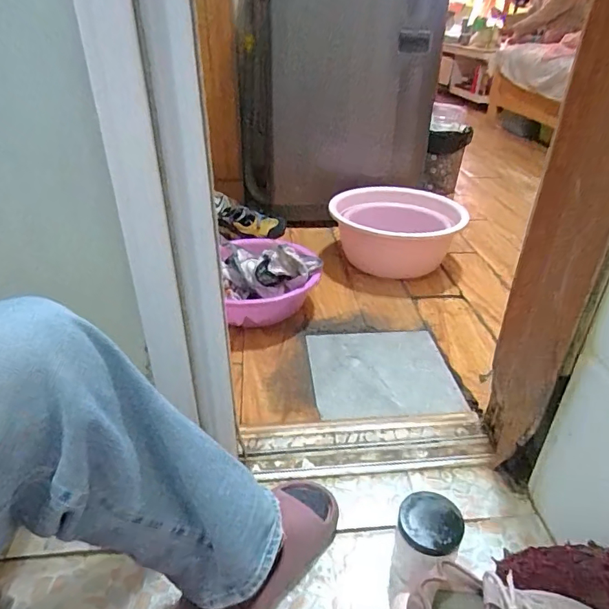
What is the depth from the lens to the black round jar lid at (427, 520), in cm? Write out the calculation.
Opposite edges: (397, 524), (464, 524)
Physical size across the line of sight ≈ 8.8 cm
Size in the image = 464 - 397 = 67 px
Focal length ≈ 480 px
Distance = focal length × physical size / size in the image = 480 × 8.8 / 67 = 63.0 cm
